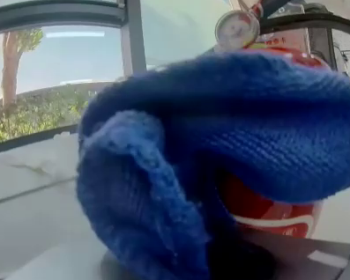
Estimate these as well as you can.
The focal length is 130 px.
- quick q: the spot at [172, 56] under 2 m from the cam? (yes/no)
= Yes
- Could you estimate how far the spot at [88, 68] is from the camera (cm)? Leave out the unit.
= 57.9
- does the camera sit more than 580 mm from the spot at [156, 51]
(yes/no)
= Yes
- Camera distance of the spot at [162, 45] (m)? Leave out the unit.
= 0.804
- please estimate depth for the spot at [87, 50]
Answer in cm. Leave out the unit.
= 56.5
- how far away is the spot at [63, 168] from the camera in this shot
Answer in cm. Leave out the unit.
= 23.7
